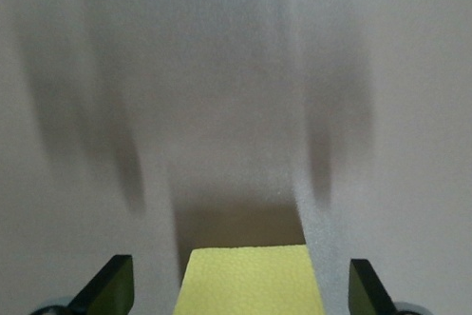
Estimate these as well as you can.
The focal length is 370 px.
Camera-to-yellow block range in centimeters? Round it. Reply in plain English.
Approximately 15 centimeters.
